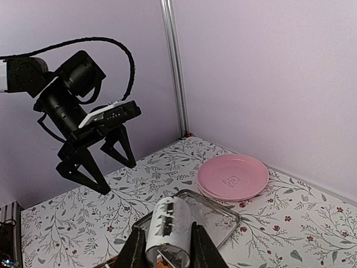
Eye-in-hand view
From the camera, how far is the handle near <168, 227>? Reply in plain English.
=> The handle near <168, 227> sits 7.5 centimetres from the camera.
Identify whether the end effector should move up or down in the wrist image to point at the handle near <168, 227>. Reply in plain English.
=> To face the handle near <168, 227> head-on, the arm should shift in its camera frame up.
